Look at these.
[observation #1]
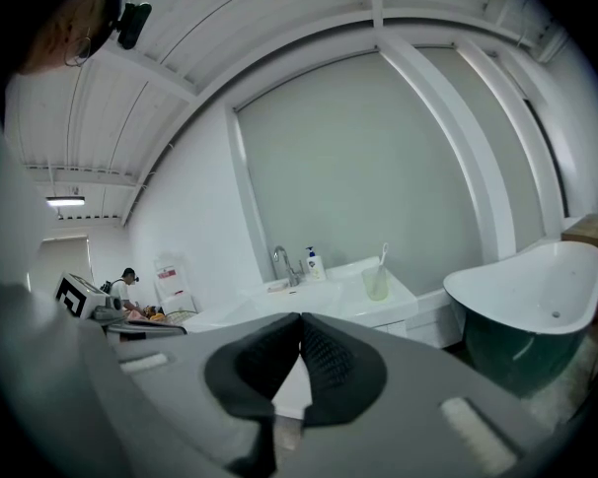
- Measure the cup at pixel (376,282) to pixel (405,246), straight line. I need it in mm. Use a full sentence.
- The distance separating the cup at pixel (376,282) and pixel (405,246) is roughly 583 mm.
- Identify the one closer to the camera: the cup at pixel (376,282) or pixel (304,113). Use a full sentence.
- Weighing the cup at pixel (376,282) against pixel (304,113) for camera distance, the nearer is the cup at pixel (376,282).
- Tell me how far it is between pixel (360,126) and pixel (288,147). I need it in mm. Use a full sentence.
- distance from pixel (360,126) to pixel (288,147) is roughly 566 mm
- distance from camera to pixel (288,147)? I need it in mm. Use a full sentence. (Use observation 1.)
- The distance from the camera to pixel (288,147) is 1056 mm.
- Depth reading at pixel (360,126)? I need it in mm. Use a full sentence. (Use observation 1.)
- Looking through the camera, pixel (360,126) is about 864 mm away.
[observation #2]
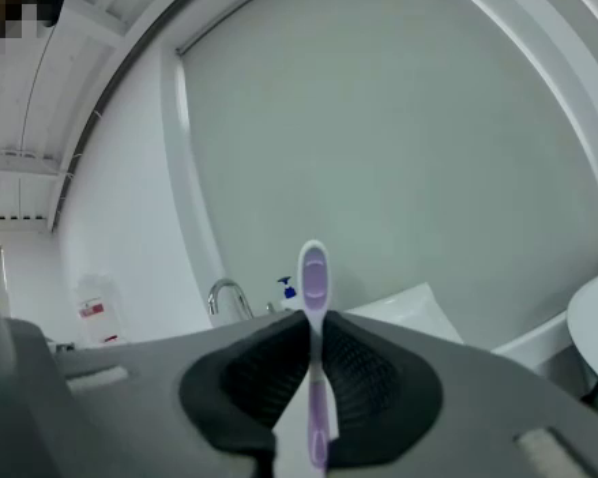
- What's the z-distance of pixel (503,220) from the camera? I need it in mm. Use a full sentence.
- Along the camera's viewing axis, pixel (503,220) is 477 mm out.
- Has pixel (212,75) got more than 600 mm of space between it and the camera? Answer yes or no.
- yes
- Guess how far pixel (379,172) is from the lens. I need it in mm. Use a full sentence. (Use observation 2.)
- Along the camera's viewing axis, pixel (379,172) is 621 mm out.
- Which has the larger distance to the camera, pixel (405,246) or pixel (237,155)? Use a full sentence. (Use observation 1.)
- For pixel (405,246) versus pixel (237,155), the deeper object is pixel (237,155).
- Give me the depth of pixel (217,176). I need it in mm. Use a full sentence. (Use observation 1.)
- The distance between the lens and pixel (217,176) is 1107 mm.
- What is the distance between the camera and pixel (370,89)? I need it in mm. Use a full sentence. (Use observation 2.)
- Pixel (370,89) appears at a camera distance of 594 mm.
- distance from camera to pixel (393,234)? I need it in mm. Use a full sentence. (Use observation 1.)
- By my estimate, pixel (393,234) is 844 mm from the camera.
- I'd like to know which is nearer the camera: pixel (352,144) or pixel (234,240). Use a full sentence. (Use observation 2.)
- Between pixel (352,144) and pixel (234,240), the one more in the foreground is pixel (352,144).
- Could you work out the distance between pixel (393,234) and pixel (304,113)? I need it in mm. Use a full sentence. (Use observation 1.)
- The estimated distance from pixel (304,113) to pixel (393,234) is 1143 mm.
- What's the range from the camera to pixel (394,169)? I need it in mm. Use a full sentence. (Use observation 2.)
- By my estimate, pixel (394,169) is 602 mm from the camera.
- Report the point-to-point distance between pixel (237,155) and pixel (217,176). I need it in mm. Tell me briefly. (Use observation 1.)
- Straight-line distance, pixel (237,155) to pixel (217,176): 242 mm.
